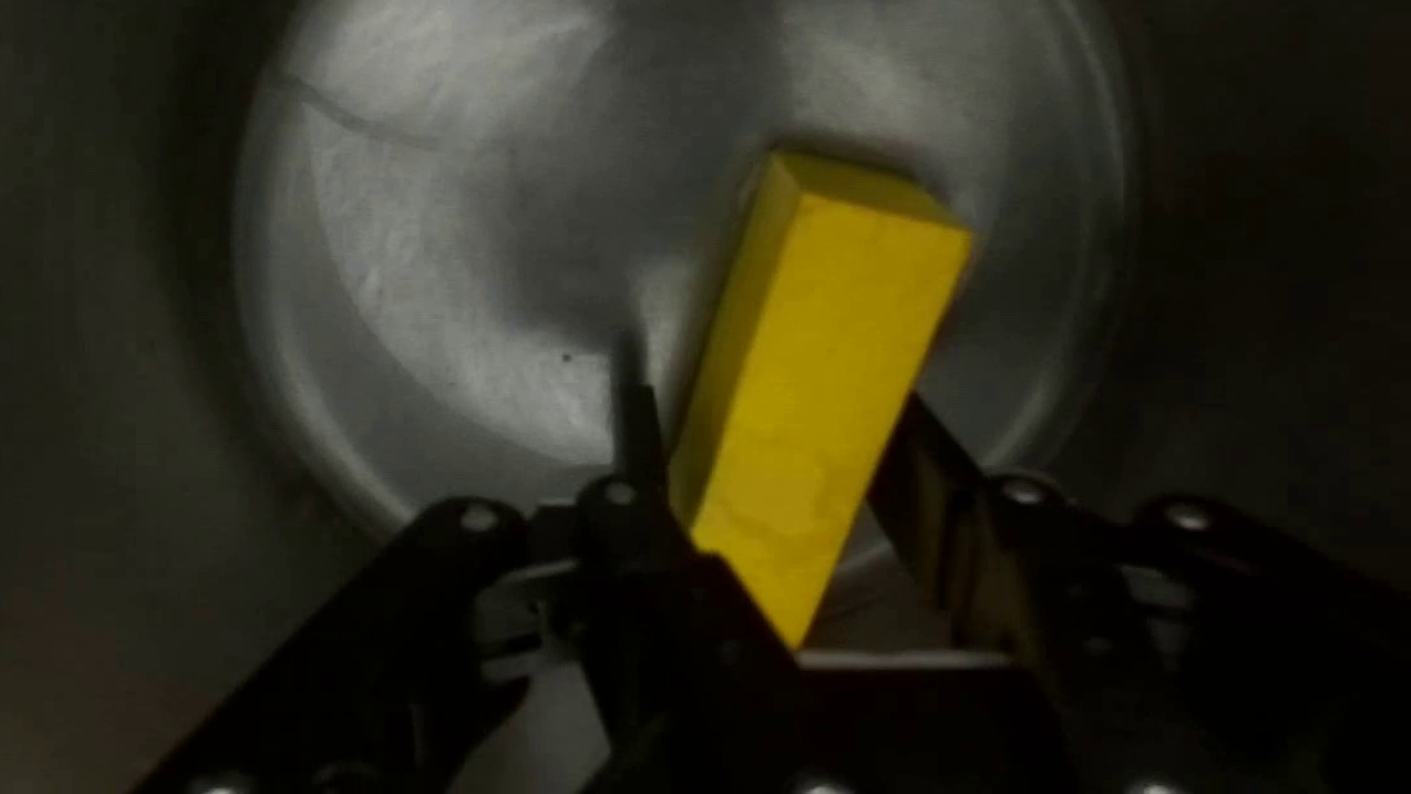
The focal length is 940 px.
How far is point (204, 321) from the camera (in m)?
0.165
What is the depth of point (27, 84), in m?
0.113
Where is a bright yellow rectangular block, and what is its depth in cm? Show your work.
Pixel: (826, 357)
Opposite edges: (702, 351), (892, 433)
Apparent size = √((892 - 702)² + (433 - 351)²) = 207 px
Real size ≈ 3.4 cm
Distance from the camera = focal length × real size / apparent size = 940 × 3.4 / 207 = 15.4 cm
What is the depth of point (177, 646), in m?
0.146
